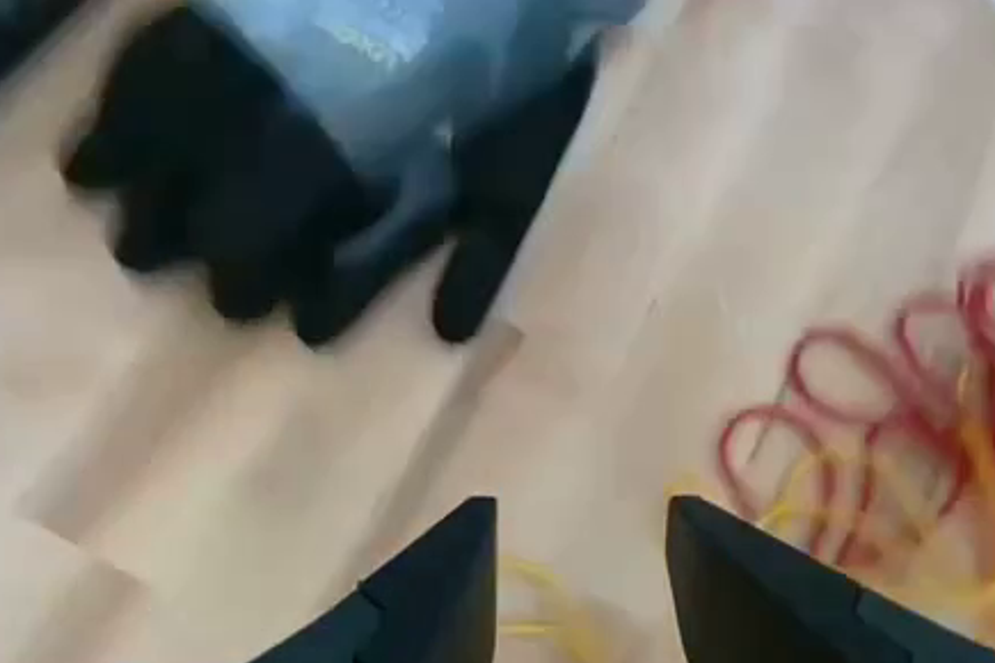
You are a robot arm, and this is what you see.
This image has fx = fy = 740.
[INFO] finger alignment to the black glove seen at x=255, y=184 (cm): 9 left, then 4 up
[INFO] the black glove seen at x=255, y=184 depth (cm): 21
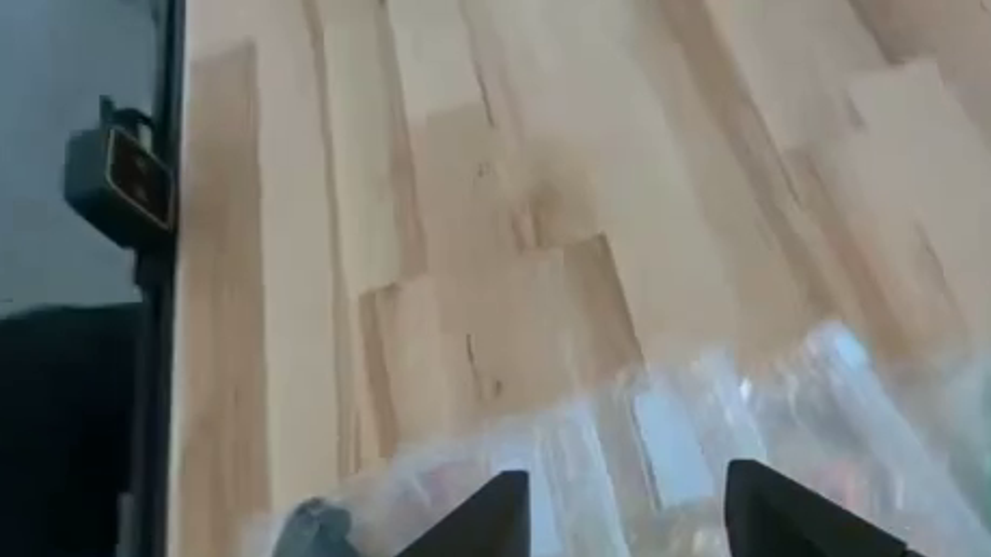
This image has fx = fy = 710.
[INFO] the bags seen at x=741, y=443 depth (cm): 26
